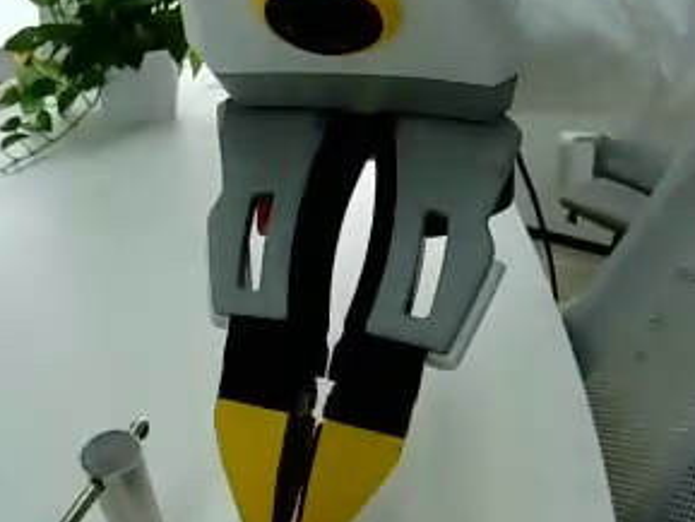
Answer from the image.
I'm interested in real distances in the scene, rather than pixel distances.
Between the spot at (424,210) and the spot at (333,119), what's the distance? The distance from the spot at (424,210) to the spot at (333,119) is 3.4 centimetres.
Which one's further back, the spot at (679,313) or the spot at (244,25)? Between the spot at (679,313) and the spot at (244,25), the object deeper in the scene is the spot at (679,313).
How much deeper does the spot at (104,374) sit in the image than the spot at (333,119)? The distance from the camera to the spot at (104,374) exceeds that to the spot at (333,119) by 12.2 centimetres.
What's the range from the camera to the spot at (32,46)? The spot at (32,46) sits 64.2 centimetres from the camera.
